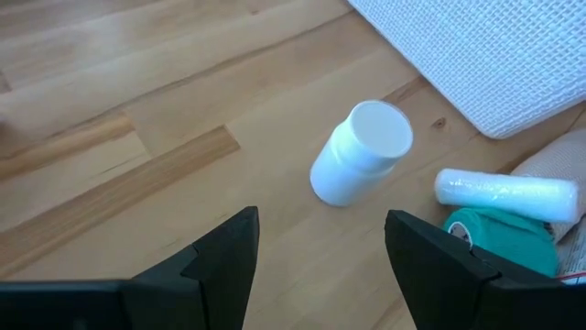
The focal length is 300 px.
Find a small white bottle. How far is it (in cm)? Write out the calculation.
Position in the image: (361, 150)
Edges: (333, 130), (384, 176)
Size in the image = √((384 − 333)² + (176 − 130)²) = 69 px
Actual size ≈ 3.7 cm
Depth = focal length × actual size ÷ size in the image = 300 × 3.7 ÷ 69 = 16.1 cm
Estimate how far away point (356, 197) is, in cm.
19.2
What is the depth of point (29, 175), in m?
0.172
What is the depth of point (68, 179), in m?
0.175
